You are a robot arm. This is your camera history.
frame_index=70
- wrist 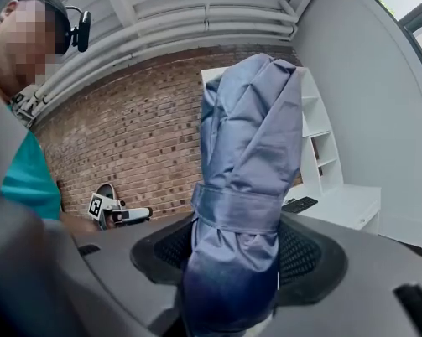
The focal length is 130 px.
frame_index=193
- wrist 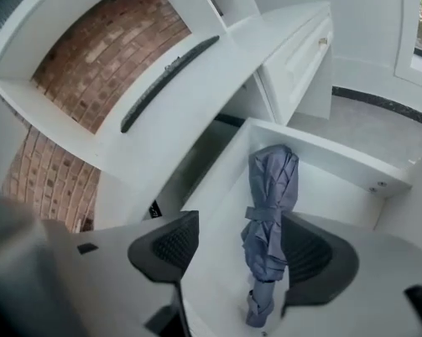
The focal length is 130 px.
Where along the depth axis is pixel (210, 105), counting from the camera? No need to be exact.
~15 cm

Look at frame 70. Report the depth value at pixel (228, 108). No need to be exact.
~9 cm

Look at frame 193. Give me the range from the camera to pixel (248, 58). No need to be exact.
~15 cm

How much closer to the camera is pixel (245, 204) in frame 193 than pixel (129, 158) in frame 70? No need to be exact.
91 cm

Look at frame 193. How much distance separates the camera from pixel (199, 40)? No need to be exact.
~43 cm

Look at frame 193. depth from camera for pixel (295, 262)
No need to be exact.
~6 cm

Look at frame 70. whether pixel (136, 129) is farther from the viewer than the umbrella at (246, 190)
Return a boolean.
true

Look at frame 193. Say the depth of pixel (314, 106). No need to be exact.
~68 cm

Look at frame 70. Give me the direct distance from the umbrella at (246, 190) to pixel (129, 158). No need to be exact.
~136 cm

